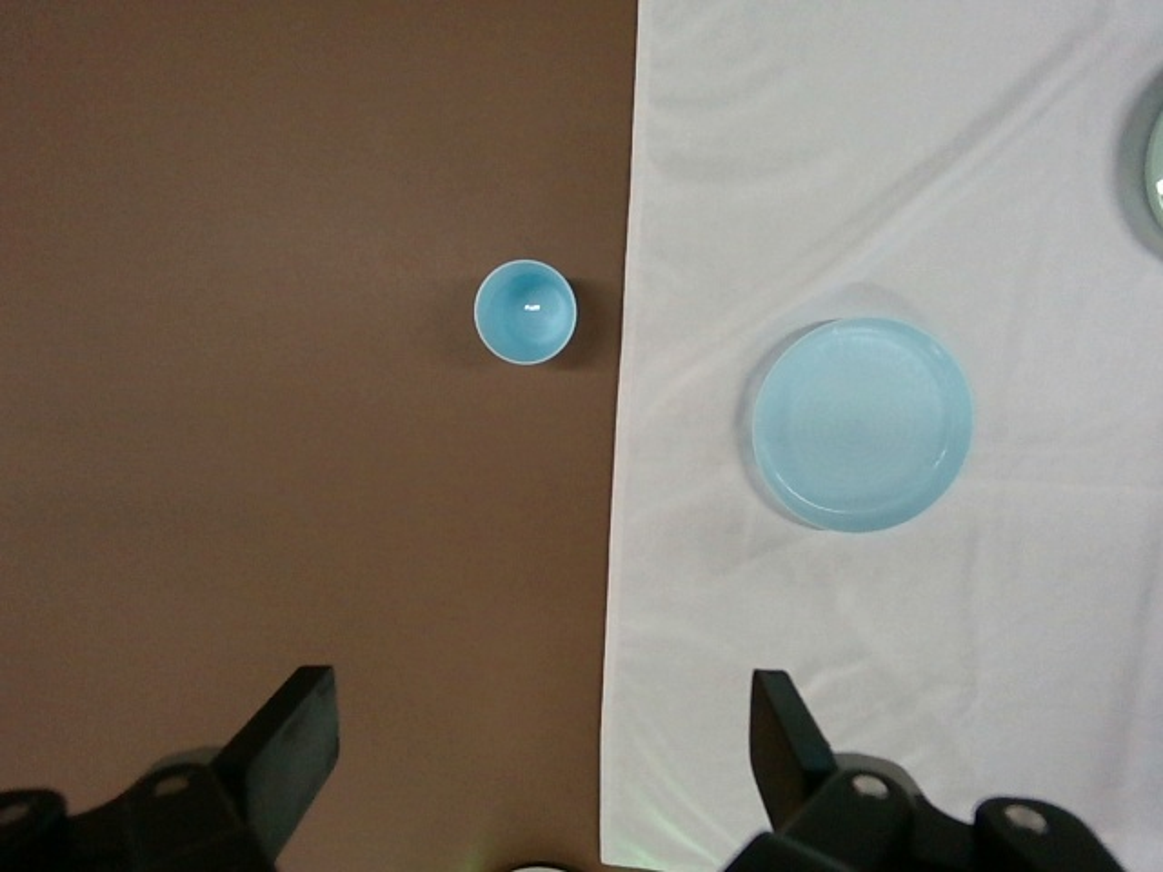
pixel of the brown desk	<273, 362>
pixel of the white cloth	<871, 144>
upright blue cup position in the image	<524, 309>
